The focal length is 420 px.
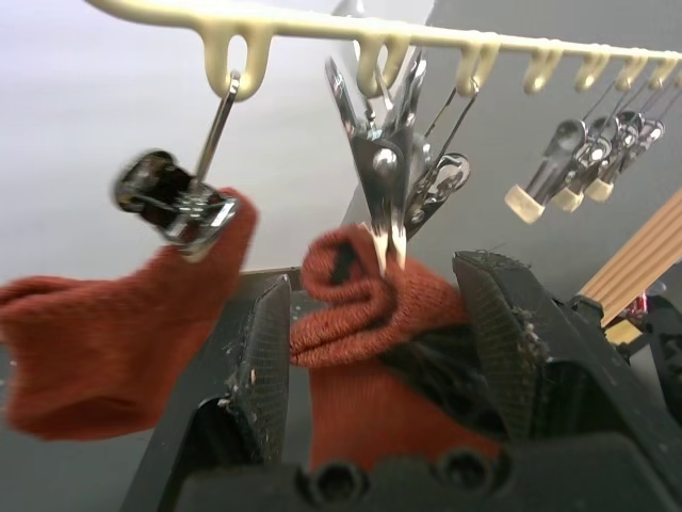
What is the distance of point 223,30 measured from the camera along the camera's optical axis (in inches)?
3.25

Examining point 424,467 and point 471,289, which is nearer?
point 424,467

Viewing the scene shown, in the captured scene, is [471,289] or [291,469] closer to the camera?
[291,469]

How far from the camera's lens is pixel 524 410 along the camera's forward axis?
71mm

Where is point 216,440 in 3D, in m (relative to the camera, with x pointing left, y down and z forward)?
(0.021, 0.029, 0.064)

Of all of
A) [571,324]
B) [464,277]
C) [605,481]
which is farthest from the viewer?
[464,277]

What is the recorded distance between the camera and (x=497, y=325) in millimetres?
78

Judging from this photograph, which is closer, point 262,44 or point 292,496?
point 292,496

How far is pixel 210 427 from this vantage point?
0.064m

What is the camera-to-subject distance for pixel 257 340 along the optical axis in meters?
0.076

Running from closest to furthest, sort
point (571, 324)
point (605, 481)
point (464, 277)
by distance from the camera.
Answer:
point (605, 481) < point (571, 324) < point (464, 277)

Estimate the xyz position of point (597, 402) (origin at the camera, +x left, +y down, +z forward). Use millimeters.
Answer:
(-36, 22, 62)

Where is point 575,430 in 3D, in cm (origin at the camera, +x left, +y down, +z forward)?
(-3.5, 2.7, 6.6)

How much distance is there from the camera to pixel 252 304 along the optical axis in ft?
0.273

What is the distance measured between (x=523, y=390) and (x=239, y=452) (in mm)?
47

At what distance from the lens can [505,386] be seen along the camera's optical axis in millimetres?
76

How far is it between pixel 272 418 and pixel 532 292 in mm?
53

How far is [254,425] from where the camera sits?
0.067 m

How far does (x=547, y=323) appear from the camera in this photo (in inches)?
2.81

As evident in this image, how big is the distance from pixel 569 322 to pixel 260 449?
0.056 m

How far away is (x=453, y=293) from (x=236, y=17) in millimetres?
74

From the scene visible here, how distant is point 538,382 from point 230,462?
0.050 m

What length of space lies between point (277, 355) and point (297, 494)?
30 mm
